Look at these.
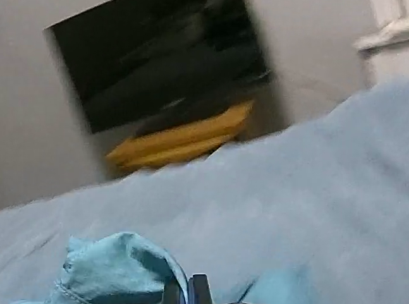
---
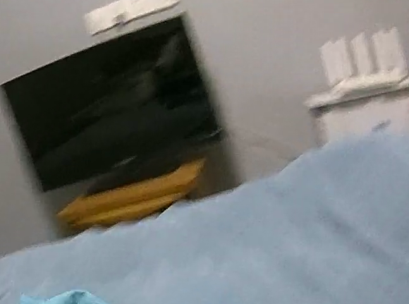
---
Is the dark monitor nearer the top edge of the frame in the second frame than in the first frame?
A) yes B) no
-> B
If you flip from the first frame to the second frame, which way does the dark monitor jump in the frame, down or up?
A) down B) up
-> A
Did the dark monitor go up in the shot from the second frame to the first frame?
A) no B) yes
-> B
